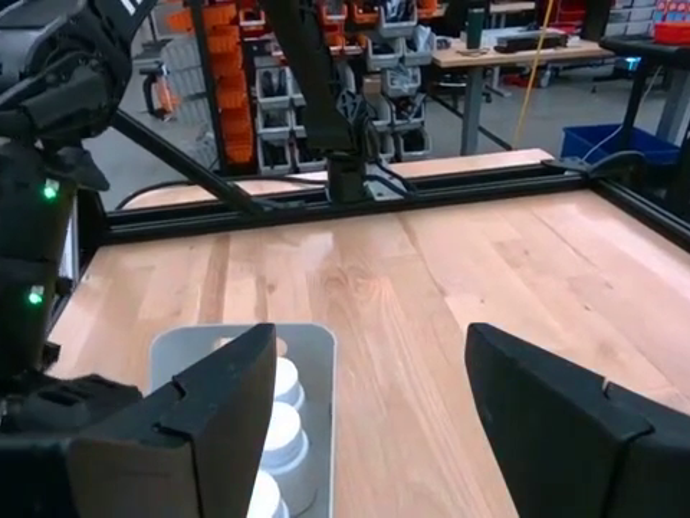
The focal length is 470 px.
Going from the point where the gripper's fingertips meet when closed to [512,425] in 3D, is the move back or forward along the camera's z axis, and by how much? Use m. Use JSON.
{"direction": "back", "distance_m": 0.025}

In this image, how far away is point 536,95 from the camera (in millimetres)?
4351

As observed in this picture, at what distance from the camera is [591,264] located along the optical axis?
53.9cm

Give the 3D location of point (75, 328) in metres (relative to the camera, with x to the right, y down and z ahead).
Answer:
(-0.288, 0.075, 0.478)

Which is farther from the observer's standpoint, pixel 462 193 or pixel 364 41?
pixel 364 41

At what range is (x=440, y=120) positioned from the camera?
11.747 feet

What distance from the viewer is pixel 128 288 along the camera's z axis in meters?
0.54

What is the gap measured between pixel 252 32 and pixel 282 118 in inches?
17.22

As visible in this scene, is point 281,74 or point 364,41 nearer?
point 364,41

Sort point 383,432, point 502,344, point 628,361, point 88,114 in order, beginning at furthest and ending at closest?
1. point 628,361
2. point 383,432
3. point 88,114
4. point 502,344

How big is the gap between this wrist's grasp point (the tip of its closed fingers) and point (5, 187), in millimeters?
208

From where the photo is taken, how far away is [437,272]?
0.54 metres

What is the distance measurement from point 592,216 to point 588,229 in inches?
1.61

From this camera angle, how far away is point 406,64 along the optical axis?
2.13 meters

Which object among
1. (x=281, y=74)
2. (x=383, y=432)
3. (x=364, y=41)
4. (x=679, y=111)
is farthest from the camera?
(x=679, y=111)

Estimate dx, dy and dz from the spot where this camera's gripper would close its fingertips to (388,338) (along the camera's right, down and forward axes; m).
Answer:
(0.036, 0.058, 0.337)

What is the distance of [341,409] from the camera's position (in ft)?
1.24

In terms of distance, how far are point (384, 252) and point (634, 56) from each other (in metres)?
1.81

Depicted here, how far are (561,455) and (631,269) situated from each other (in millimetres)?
537

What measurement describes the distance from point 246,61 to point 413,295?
220.8 centimetres

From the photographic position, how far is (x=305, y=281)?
535 mm

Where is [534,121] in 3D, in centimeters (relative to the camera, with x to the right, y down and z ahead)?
(147.0, -107.0, 366.1)

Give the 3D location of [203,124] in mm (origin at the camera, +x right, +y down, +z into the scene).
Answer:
(-812, -769, 2609)

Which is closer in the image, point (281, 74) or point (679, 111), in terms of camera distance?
point (281, 74)

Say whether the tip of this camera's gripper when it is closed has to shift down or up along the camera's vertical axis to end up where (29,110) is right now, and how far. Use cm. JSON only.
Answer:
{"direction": "up", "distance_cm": 8.9}

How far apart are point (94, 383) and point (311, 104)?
16.26 inches

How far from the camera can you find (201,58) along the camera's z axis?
2.33 metres
